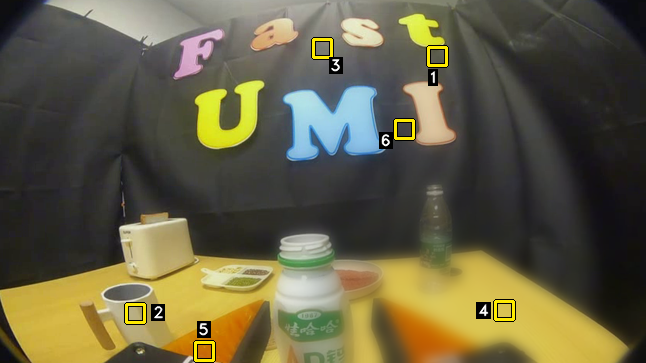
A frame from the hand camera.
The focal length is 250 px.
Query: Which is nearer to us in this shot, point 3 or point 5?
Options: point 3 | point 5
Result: point 5
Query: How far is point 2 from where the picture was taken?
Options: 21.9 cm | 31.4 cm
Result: 21.9 cm
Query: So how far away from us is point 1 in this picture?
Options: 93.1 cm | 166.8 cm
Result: 93.1 cm
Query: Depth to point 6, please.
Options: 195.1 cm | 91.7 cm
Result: 91.7 cm
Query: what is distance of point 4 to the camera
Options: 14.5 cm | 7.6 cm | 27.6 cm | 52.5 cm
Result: 27.6 cm
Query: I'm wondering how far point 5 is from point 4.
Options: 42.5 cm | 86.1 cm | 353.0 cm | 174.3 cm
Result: 42.5 cm
